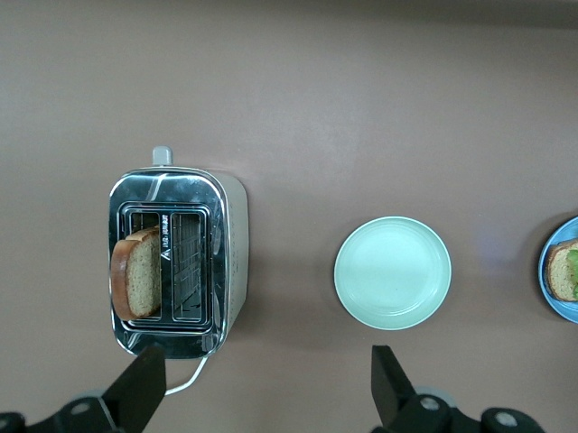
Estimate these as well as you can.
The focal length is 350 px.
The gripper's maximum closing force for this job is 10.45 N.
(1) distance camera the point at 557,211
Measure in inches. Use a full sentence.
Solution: In camera coordinates, the point at 557,211 has a depth of 23.4 inches.
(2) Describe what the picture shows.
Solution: Seen from above, a toaster with a slice of bread in one slot sits on a plain surface beside an empty pale green plate and a partly visible blue plate holding bread with a green topping, with dark gripper fingers at the bottom edge.
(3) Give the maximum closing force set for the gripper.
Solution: The maximum closing force is 10.45 N.
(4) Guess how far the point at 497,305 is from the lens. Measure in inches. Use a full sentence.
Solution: The photo places the point at 497,305 at a depth of 24.3 inches.
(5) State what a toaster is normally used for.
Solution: A toaster is normally used to brown slices of bread with heat.
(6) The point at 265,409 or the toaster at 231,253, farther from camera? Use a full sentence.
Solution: When the point at 265,409 and the toaster at 231,253 are compared by camera distance, the farther is the point at 265,409.
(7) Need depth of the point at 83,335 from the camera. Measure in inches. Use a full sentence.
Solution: Seen from the camera, the point at 83,335 lies at a depth of 25.4 inches.
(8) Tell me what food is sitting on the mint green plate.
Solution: The mint green plate has no food on it; it is empty.
